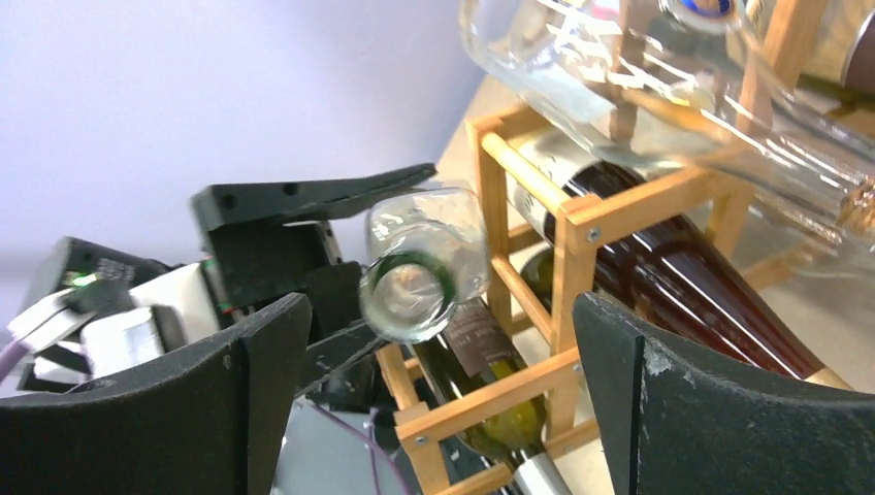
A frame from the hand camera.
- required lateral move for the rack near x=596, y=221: right
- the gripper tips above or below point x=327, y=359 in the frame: above
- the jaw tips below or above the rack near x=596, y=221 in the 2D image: below
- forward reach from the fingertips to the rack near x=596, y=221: 5.7 cm
